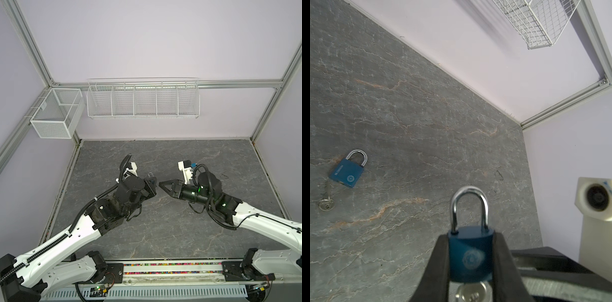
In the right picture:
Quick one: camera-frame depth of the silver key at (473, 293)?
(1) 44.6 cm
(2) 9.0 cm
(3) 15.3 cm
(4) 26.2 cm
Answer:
2
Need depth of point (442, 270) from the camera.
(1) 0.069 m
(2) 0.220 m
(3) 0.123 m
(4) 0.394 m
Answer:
1
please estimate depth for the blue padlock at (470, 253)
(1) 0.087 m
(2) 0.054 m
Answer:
1
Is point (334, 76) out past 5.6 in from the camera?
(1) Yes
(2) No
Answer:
1
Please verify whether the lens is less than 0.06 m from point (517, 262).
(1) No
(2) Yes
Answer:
1
